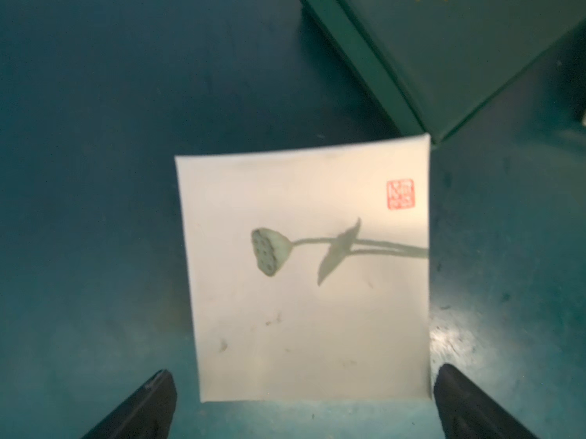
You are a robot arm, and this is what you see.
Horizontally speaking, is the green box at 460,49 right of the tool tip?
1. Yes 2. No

1.

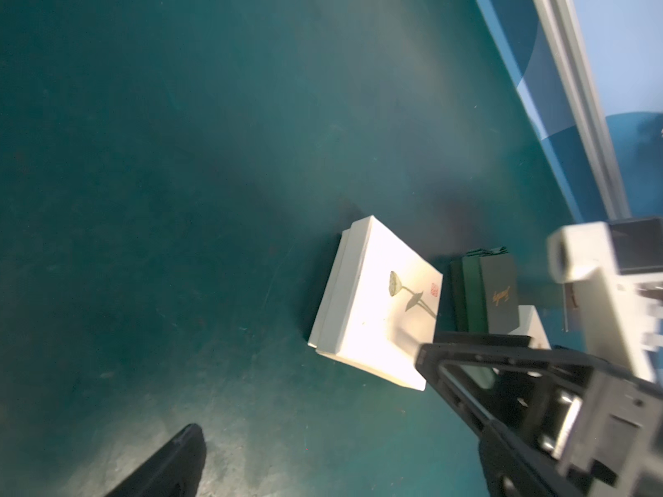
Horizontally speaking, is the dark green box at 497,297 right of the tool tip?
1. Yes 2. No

1.

